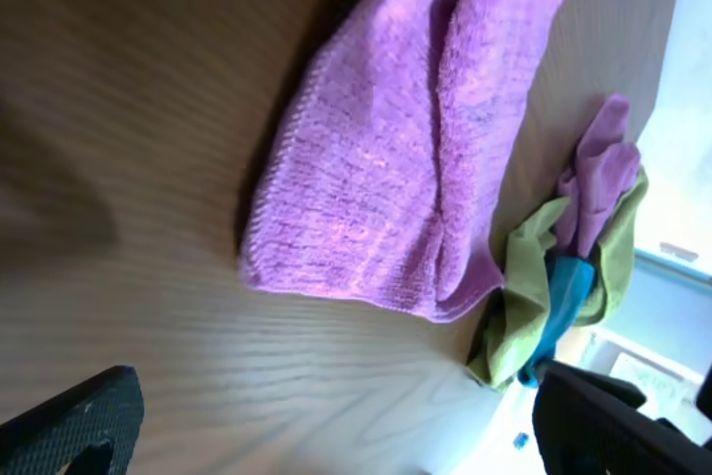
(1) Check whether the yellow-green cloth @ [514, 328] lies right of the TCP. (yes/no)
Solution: yes
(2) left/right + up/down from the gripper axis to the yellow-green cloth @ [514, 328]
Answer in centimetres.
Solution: 17.7 centimetres right, 19.3 centimetres down
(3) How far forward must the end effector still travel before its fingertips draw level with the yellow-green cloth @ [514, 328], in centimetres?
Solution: 26.9 centimetres
